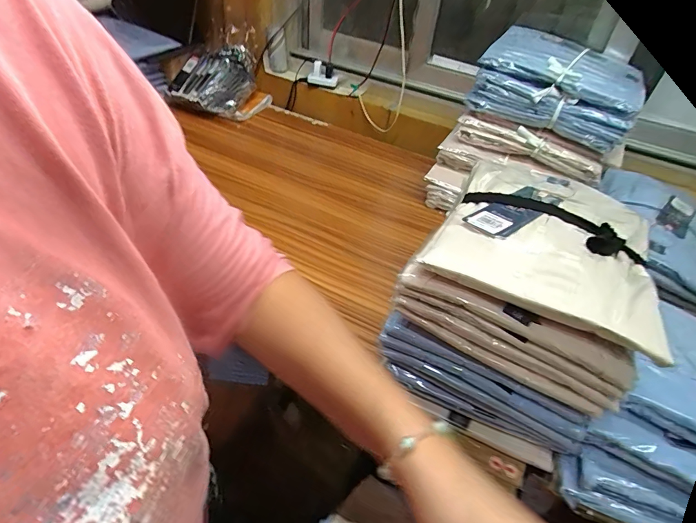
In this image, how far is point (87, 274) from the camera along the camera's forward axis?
168 mm

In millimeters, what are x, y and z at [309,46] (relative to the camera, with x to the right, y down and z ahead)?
(-99, -555, 1037)

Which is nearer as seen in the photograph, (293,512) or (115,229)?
(115,229)

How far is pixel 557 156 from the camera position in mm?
699

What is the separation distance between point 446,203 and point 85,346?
683 mm

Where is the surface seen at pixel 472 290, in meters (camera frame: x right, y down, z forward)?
(0.112, 0.026, 0.361)

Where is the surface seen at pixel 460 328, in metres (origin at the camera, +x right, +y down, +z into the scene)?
(0.109, 0.065, 0.386)

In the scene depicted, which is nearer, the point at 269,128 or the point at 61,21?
the point at 61,21

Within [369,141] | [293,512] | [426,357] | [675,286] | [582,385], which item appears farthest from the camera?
[293,512]

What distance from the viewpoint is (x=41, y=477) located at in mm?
154

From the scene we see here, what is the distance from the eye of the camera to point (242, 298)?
1.007 feet

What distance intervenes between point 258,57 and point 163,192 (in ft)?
3.113

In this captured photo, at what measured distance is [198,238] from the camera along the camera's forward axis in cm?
25.3

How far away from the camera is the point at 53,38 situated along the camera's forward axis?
15.4 centimetres

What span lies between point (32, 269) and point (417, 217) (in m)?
0.672

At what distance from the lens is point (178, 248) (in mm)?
244

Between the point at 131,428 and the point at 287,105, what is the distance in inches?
39.87

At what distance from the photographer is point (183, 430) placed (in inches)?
8.29

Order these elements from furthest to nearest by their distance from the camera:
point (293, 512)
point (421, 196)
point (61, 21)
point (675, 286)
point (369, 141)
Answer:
1. point (293, 512)
2. point (369, 141)
3. point (421, 196)
4. point (675, 286)
5. point (61, 21)

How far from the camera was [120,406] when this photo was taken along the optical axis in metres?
0.178

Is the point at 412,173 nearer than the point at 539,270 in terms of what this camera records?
No

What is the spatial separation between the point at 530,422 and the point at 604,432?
0.064 meters

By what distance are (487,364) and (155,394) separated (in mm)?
307
